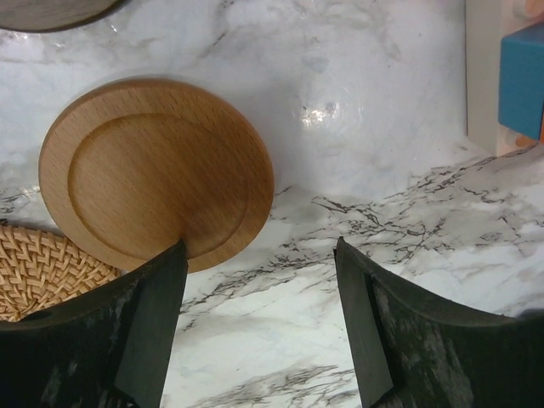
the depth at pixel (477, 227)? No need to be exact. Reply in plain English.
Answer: Relative to the camera, pixel (477, 227) sits at a depth of 7 in.
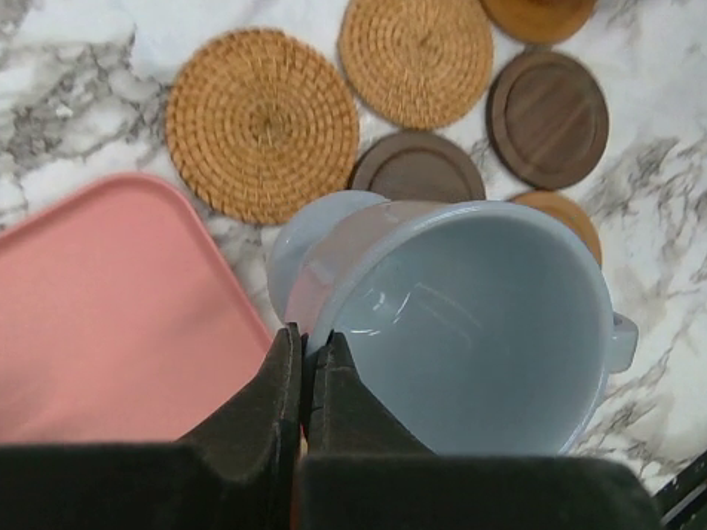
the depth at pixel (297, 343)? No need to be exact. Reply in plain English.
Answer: Relative to the camera, pixel (297, 343) sits at a depth of 5 in.
